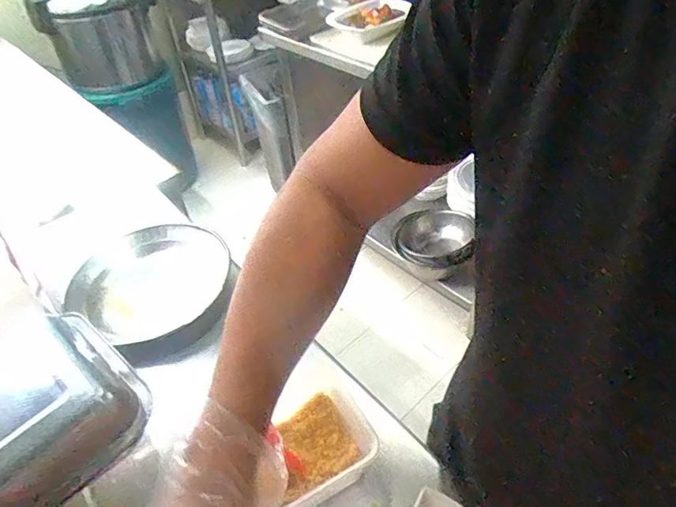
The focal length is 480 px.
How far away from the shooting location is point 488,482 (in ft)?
1.413

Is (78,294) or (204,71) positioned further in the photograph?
(204,71)

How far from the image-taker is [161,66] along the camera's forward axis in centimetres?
206.3

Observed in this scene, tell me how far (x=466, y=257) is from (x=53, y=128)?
4.006ft

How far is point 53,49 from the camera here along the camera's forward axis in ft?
5.356

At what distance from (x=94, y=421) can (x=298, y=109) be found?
1.420 m

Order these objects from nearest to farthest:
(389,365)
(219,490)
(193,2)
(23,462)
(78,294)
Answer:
(219,490) < (23,462) < (78,294) < (389,365) < (193,2)

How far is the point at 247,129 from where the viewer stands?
7.154ft

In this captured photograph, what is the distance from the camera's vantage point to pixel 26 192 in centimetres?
153.7

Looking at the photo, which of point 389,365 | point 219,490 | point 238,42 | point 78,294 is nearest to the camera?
point 219,490

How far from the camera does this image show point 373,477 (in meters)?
0.477

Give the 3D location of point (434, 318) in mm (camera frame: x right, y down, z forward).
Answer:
(323, 218, 1593)

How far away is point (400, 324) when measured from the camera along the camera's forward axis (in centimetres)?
159.4

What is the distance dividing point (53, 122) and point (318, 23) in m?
0.780

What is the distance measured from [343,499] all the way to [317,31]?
1.210 metres

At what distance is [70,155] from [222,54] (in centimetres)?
85.7

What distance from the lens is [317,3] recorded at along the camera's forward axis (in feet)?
4.683

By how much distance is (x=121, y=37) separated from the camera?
1.792 meters

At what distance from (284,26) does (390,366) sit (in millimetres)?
1048

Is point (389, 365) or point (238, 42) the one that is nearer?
point (389, 365)

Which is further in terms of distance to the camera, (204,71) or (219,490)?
(204,71)

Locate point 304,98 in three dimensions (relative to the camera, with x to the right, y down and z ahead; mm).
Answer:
(-115, -530, 1627)

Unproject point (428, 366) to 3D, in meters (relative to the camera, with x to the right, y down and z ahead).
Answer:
(0.285, 0.355, 1.501)
